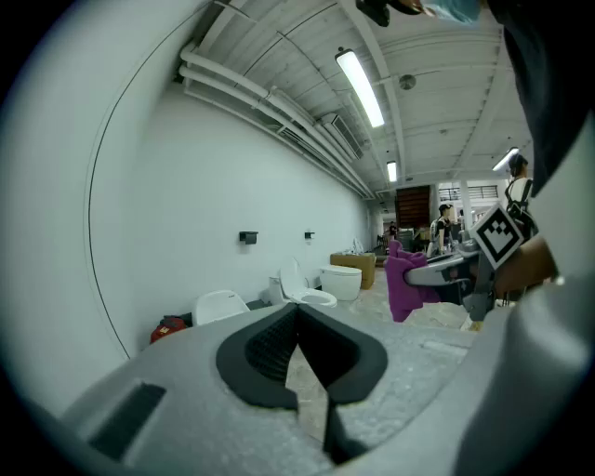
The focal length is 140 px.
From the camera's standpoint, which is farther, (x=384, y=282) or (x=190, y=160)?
(x=384, y=282)

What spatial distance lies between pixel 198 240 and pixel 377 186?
17.543 feet

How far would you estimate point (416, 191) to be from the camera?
4.268 metres

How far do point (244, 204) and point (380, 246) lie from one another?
607.9 centimetres

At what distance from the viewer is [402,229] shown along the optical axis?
4.514 meters

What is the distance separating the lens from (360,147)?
7.736 feet

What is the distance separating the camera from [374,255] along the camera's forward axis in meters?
2.689

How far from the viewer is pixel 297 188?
7.212 feet

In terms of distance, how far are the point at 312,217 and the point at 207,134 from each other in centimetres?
196.6

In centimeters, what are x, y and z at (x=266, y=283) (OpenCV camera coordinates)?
(-38.6, 58.7, 167.1)

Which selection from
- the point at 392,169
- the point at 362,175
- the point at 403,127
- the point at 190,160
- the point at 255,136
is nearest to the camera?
the point at 190,160

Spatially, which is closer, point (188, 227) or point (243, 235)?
point (188, 227)

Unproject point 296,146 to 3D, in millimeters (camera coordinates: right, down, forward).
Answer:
(-22, -1468, 2066)

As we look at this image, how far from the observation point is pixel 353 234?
4.147 meters

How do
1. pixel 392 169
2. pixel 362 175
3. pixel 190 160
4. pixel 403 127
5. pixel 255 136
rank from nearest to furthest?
1. pixel 190 160
2. pixel 255 136
3. pixel 403 127
4. pixel 392 169
5. pixel 362 175

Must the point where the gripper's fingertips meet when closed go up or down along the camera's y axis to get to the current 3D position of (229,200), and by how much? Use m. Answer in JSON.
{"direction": "up", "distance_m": 0.424}

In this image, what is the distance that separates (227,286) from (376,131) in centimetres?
332.6

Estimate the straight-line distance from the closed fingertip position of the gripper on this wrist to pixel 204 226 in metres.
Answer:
1.368

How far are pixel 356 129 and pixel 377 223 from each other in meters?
4.411

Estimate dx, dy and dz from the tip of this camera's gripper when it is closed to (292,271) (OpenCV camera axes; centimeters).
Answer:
(-6.5, 35.5, 144.8)

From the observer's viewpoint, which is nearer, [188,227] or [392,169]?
[188,227]

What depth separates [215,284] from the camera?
3.964ft

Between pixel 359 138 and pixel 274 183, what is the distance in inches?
77.30

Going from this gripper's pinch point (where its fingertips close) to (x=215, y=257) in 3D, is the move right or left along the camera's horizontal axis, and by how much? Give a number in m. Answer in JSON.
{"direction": "left", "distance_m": 0.797}

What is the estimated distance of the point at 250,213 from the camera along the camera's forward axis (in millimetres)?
1544

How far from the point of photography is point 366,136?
2.177 meters

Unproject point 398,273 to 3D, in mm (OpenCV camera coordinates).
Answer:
(170, 64, 203)
